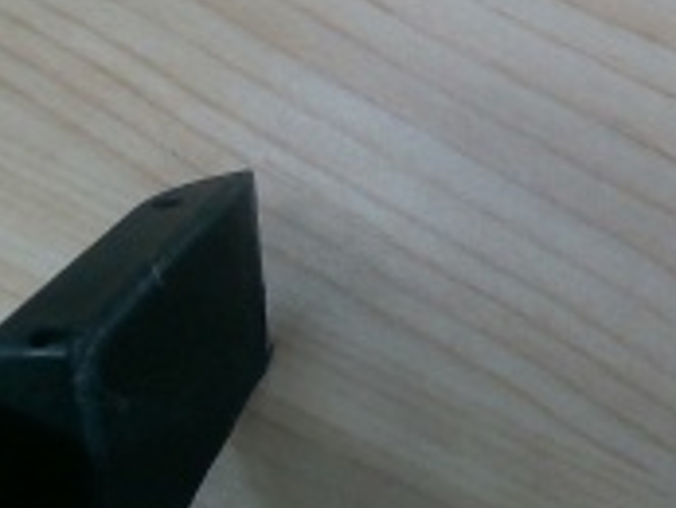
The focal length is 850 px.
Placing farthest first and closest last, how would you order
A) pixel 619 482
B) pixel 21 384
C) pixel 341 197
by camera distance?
pixel 341 197 → pixel 619 482 → pixel 21 384

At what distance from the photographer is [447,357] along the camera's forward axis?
0.10 metres

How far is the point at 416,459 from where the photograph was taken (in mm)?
98

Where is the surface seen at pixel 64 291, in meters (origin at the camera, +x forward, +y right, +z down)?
(0.071, -0.020, 0.003)

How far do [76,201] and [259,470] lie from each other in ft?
0.15

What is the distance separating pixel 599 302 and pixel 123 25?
8.0cm

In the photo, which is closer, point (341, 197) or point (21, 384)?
point (21, 384)

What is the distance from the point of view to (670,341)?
0.10 meters

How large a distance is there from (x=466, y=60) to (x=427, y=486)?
0.191 ft

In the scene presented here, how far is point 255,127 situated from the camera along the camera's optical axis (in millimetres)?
120

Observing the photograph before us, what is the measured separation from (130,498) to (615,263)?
61 mm

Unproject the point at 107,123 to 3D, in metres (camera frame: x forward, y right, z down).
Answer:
(0.124, -0.031, -0.018)

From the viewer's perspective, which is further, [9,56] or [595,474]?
[9,56]

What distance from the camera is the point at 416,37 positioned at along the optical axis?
121 mm

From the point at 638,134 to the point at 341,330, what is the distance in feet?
0.15

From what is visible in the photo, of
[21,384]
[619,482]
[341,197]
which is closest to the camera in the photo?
[21,384]

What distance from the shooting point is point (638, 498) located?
91 millimetres

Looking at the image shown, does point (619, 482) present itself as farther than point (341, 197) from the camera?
No

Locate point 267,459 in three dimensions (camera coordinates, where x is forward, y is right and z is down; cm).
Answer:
(10.1, -0.7, 2.3)

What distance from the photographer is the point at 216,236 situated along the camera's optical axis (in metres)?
0.08

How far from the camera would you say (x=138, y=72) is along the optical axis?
127 millimetres

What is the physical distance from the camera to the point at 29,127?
12.6 cm

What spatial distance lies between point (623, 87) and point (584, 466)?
0.05 meters
